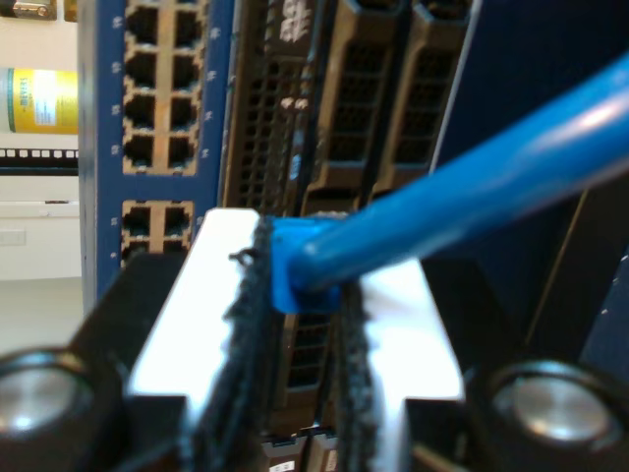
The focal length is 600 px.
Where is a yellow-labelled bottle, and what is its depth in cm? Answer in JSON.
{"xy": [37, 98], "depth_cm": 60.2}
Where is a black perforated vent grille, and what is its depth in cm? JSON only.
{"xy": [427, 100], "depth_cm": 22.2}
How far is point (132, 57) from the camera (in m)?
0.19
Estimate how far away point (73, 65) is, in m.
2.32
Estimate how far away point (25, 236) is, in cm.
258.6
